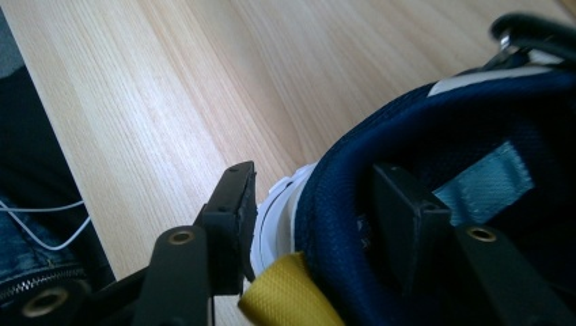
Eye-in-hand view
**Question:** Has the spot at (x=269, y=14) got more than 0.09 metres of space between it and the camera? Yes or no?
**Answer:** yes

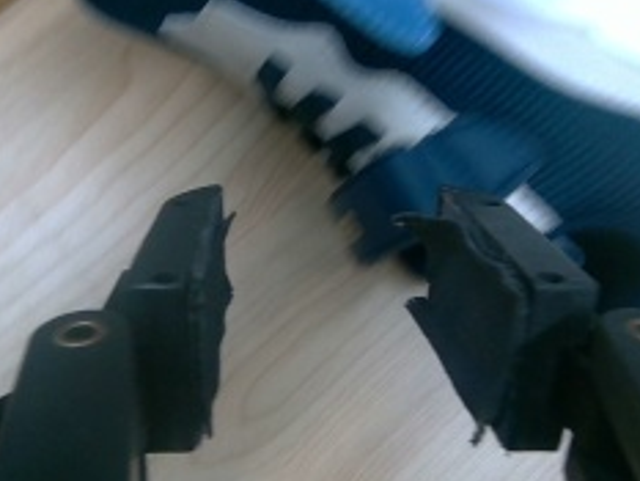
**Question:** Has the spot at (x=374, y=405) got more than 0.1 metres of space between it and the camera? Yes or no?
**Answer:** yes

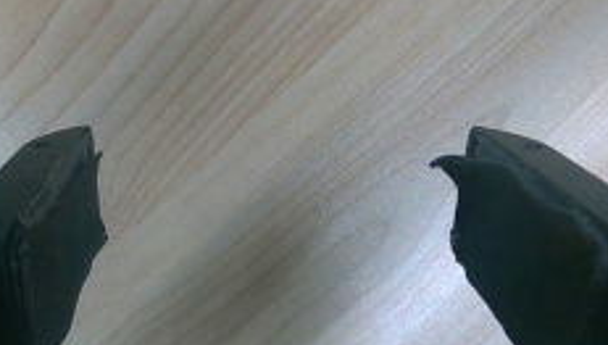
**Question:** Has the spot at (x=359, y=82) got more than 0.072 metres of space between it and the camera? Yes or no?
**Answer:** yes

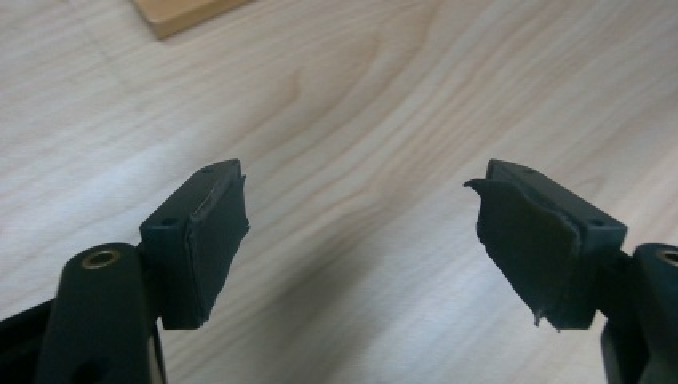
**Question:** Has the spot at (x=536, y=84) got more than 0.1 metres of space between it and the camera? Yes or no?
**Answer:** yes

